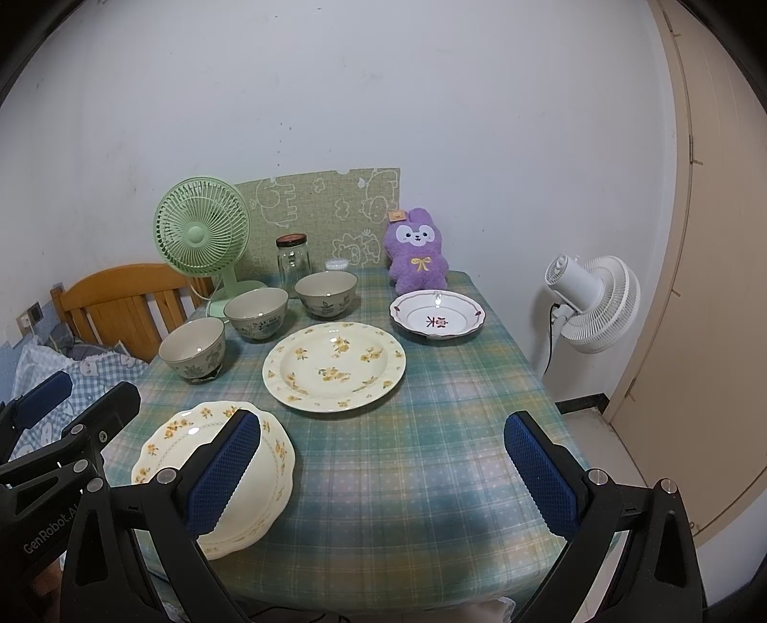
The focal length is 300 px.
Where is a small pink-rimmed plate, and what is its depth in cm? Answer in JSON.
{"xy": [437, 314], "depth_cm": 57.8}
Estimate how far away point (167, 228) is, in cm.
45.3
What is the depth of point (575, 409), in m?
1.190
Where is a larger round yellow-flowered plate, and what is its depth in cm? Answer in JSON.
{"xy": [334, 366], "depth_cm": 44.9}
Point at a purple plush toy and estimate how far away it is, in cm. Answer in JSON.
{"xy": [411, 241], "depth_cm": 64.8}
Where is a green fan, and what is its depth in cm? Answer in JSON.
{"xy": [201, 217], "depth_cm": 45.9}
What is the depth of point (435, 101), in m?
0.558
